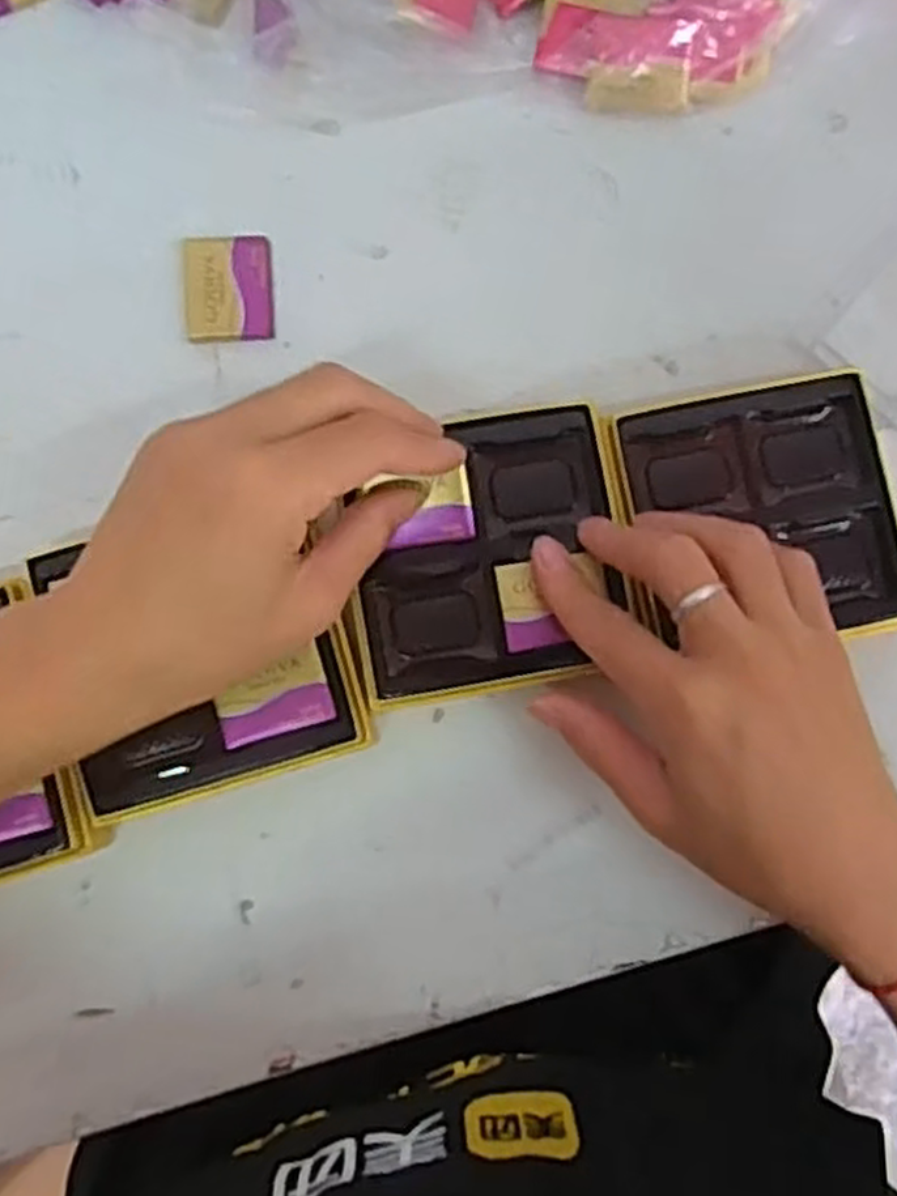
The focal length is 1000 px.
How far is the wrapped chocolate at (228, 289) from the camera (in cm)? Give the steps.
Edges: (227, 236), (227, 341)
True span: about 4.0 cm
Span in pixels = 341 - 236 = 105 px
Depth = focal length * true span / span in pixels = 1000 * 4.0 / 105 = 38.1 cm
